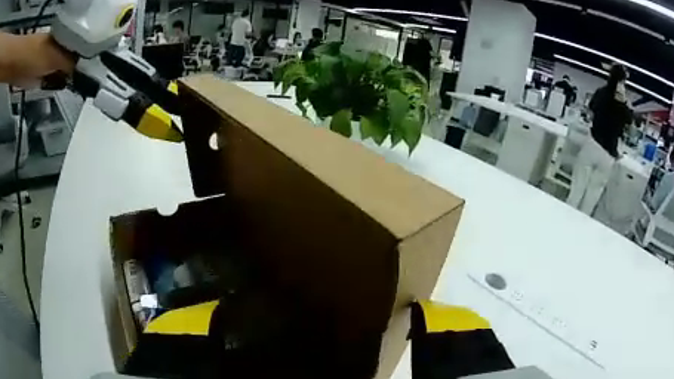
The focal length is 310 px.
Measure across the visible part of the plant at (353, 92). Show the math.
True span ≈ 36.4 cm
Edges: (274, 72), (425, 111)
Span in the image = √((425 - 274)² + (111 - 72)²) = 156 px
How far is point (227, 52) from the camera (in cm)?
557.3
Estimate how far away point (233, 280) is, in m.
0.307
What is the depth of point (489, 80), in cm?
485.0
